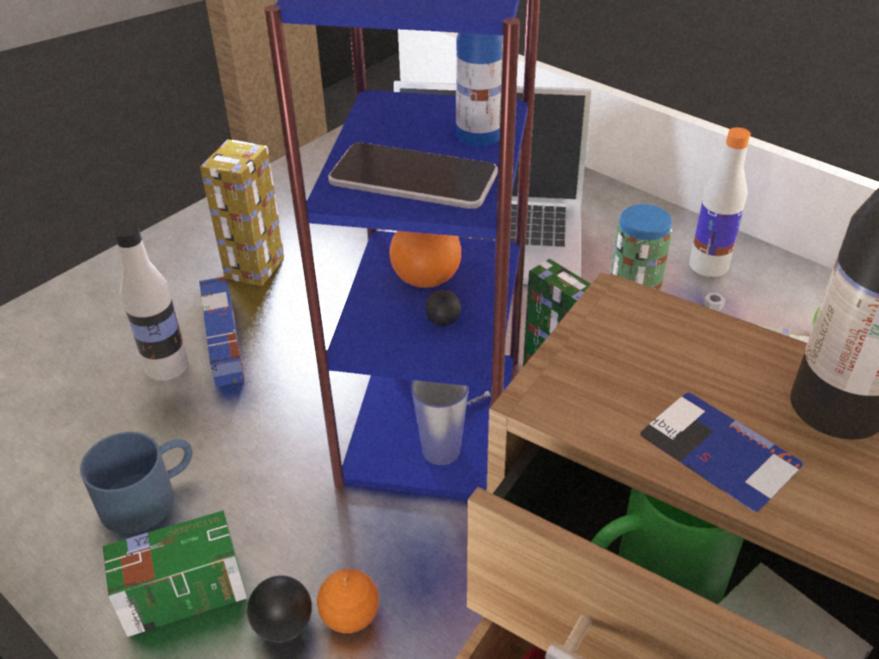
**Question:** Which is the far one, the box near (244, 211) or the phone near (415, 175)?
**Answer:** box

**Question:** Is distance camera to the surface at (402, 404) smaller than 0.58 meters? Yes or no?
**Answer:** No

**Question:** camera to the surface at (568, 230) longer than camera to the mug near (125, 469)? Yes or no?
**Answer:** Yes

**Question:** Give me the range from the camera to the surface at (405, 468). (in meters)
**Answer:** 1.108

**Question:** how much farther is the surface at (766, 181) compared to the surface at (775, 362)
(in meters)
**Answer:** 0.778

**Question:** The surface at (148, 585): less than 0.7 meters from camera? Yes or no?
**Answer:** No

